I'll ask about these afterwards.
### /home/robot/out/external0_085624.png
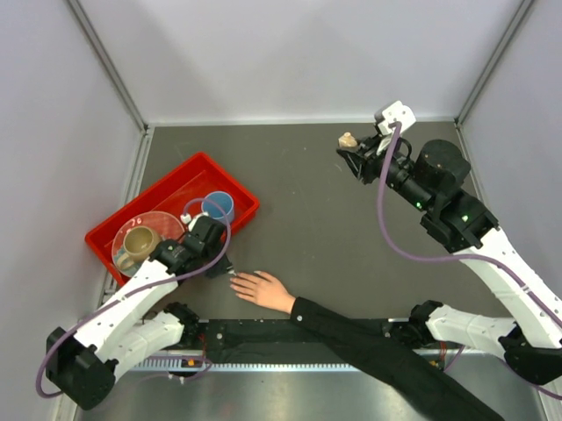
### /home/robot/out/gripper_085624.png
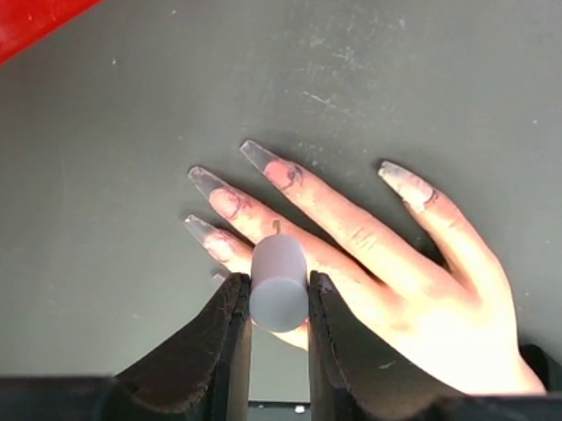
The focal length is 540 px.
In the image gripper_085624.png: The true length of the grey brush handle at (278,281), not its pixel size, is three centimetres.
